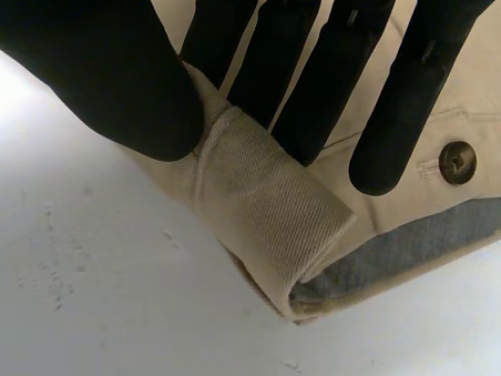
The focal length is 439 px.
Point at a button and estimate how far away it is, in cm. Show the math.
Position in the image: (457, 160)
Edge pixels: (457, 141), (457, 184)
Apparent span = 184 - 141 = 43 px
True span ≈ 2.0 cm
Depth = focal length · true span / apparent span = 439 · 2.0 / 43 = 20.4 cm
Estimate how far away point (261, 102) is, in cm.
13.8
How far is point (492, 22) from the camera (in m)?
0.222
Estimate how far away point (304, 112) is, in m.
0.133
